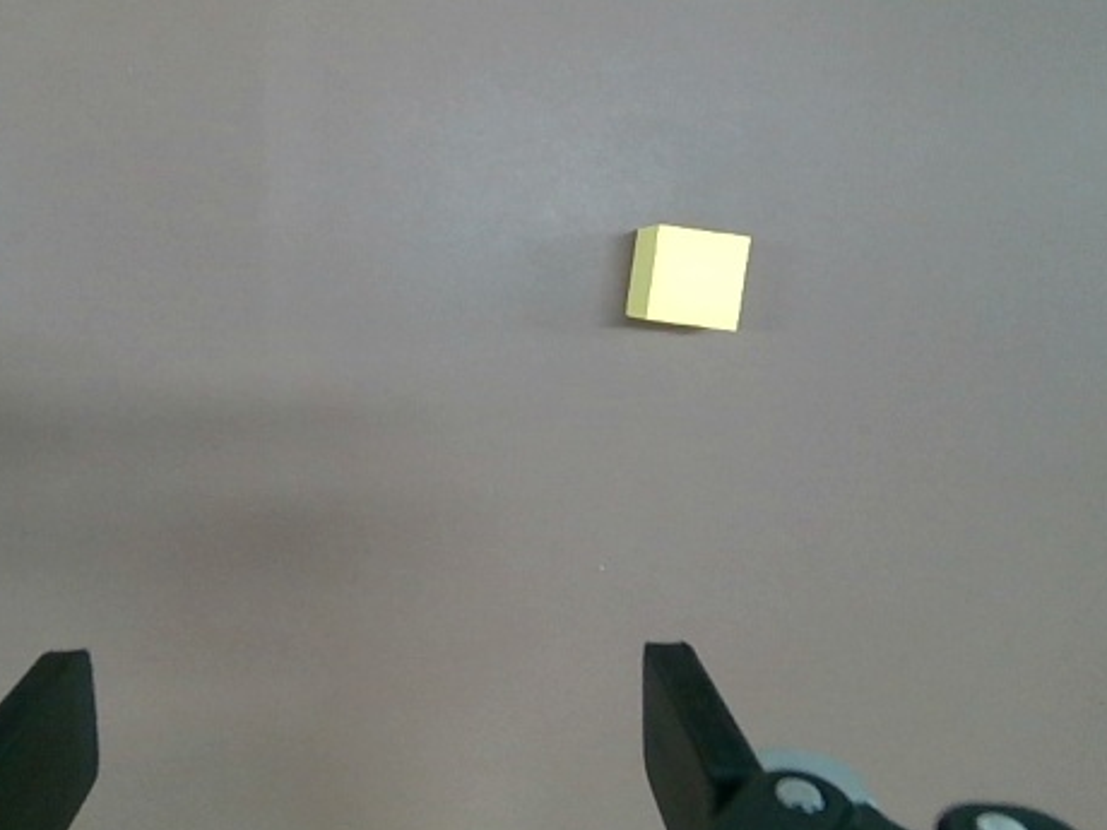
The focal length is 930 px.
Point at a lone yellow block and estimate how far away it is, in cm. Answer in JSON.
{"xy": [689, 280], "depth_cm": 59.6}
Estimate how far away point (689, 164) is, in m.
0.650
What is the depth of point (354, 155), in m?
0.646
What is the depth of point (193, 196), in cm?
64.7
